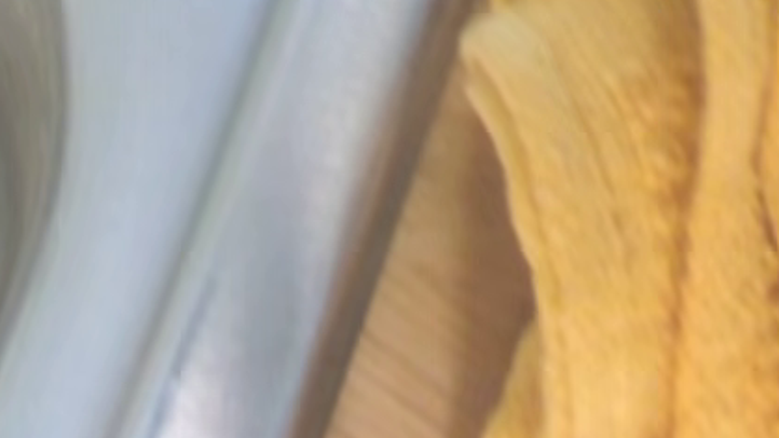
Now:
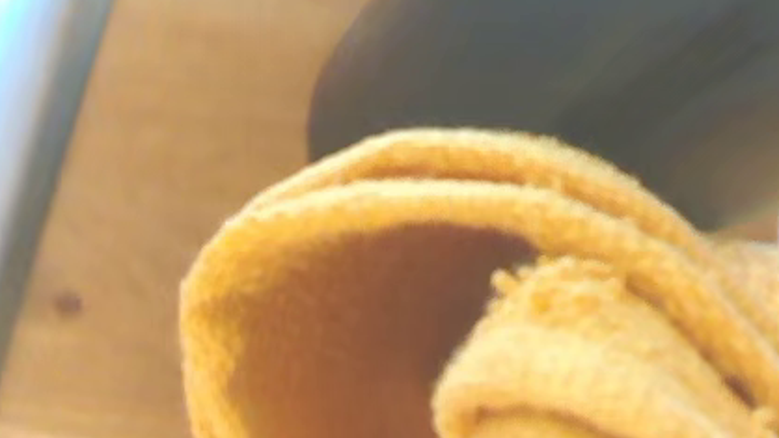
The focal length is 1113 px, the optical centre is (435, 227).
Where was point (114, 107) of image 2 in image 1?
out of view
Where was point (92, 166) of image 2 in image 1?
out of view
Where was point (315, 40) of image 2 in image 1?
out of view
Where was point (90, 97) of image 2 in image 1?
out of view
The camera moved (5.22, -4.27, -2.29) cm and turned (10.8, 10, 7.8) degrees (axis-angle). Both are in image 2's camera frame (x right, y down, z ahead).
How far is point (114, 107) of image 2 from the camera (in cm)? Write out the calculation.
In image 1: out of view, so can't triangulate
Depth ≈ 22.2 cm
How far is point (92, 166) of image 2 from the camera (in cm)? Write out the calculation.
In image 1: out of view, so can't triangulate
Depth ≈ 21.7 cm
